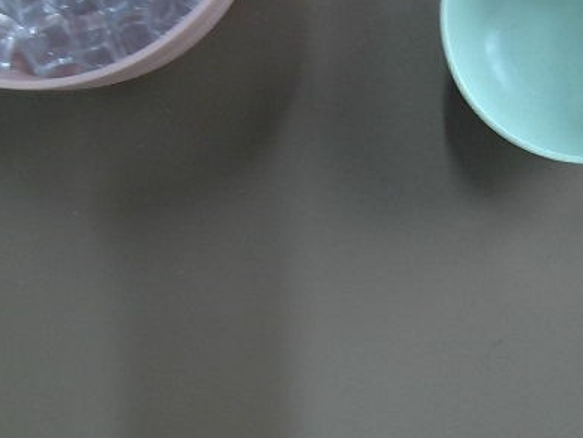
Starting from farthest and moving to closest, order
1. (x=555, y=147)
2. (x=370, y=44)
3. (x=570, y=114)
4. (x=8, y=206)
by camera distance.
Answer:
1. (x=8, y=206)
2. (x=370, y=44)
3. (x=570, y=114)
4. (x=555, y=147)

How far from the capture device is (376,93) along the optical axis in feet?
1.22

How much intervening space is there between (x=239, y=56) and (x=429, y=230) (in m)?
0.14

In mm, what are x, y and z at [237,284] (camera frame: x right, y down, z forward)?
(-29, 36, 381)

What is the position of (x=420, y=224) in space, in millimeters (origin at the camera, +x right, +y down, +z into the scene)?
(69, 3, 368)

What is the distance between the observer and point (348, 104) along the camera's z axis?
1.226ft

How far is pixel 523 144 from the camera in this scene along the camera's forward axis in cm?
30.8

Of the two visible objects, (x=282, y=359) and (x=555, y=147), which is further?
(x=282, y=359)

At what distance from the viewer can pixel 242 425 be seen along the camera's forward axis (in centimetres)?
37.9

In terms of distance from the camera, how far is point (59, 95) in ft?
1.29

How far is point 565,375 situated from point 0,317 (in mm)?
310

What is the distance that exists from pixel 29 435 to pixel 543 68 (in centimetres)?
34.3

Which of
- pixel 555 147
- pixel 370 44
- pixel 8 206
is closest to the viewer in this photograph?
pixel 555 147

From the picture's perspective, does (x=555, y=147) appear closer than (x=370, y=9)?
Yes

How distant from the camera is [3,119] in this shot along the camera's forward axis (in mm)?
398

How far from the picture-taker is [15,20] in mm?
338

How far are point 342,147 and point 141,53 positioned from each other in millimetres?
126

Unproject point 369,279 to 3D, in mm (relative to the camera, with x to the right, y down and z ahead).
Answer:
(42, 33, 371)

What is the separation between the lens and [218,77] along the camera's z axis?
15.08 inches

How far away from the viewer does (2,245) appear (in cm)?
39.8

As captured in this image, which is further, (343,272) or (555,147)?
(343,272)

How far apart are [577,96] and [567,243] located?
7.7cm

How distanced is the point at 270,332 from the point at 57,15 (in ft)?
0.63
